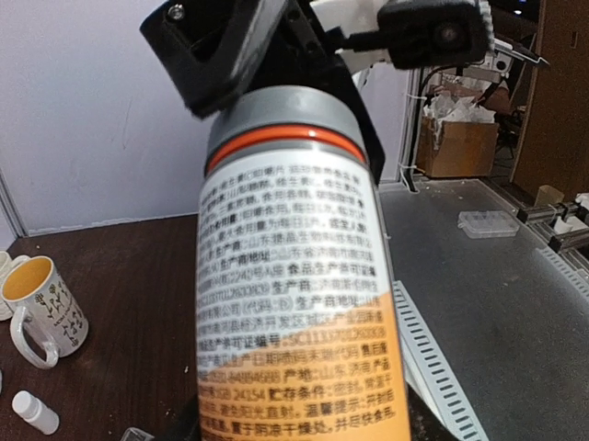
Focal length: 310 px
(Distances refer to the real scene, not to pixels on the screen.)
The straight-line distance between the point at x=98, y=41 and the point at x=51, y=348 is 55.3 cm.
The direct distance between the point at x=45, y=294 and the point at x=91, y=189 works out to 41.7 cm.
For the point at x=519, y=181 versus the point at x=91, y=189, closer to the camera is the point at x=91, y=189.
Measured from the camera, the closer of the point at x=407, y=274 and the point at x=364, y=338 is the point at x=364, y=338.
